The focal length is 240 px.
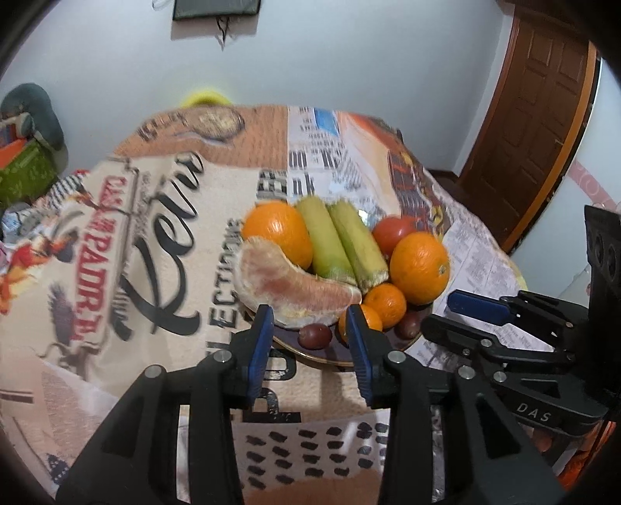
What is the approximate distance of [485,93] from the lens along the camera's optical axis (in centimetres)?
128.0

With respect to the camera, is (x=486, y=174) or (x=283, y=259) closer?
(x=283, y=259)

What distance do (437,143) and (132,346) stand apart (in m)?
2.116

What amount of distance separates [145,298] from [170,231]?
8.3 centimetres

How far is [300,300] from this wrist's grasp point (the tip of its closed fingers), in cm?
4.0

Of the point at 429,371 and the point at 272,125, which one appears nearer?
the point at 429,371

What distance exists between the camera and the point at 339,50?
92.7cm

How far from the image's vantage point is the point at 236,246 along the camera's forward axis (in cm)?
23.4

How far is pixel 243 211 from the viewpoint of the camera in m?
0.278

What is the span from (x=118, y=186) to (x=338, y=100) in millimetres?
1268

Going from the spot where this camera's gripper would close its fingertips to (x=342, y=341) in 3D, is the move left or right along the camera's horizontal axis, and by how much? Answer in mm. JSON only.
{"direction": "right", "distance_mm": 25}

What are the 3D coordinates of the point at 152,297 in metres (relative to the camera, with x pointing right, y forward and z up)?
(-0.141, 0.175, -0.042)

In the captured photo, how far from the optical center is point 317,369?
0.165 m

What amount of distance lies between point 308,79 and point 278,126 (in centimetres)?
86.2

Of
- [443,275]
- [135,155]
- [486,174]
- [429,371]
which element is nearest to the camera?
[429,371]

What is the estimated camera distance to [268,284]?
0.521 ft

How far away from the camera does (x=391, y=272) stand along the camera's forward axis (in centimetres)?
19.9

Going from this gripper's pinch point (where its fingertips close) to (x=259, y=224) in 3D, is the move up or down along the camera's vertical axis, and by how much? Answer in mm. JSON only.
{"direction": "up", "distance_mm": 54}

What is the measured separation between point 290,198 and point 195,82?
3.442ft

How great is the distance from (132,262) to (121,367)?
0.097 meters

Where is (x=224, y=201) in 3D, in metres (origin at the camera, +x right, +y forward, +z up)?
(-0.109, 0.283, 0.061)

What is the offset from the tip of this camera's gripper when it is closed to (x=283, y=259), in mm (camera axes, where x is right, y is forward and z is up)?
(-19, 34, 29)

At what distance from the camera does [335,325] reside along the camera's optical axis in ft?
0.618

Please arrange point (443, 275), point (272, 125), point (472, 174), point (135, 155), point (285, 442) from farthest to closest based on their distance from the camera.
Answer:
point (472, 174) > point (272, 125) > point (135, 155) > point (443, 275) > point (285, 442)

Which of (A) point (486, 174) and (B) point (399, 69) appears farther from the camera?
(A) point (486, 174)

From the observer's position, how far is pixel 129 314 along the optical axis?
15.0 centimetres

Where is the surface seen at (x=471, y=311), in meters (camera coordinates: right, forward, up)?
(0.123, 0.149, -0.047)
